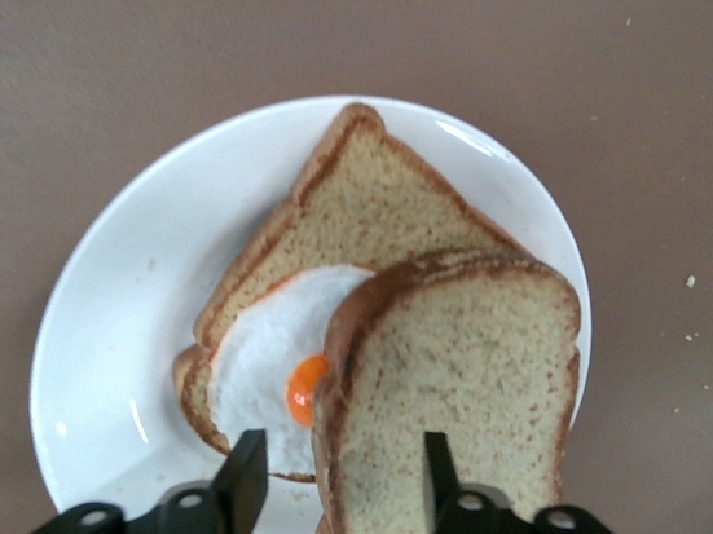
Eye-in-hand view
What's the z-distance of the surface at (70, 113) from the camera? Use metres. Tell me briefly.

Looks like 0.180 m.

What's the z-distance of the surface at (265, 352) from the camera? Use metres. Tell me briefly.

Looks like 0.179 m.

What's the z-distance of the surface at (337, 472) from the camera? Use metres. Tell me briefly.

Looks like 0.163 m.

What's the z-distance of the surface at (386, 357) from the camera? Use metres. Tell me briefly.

Looks like 0.158 m.

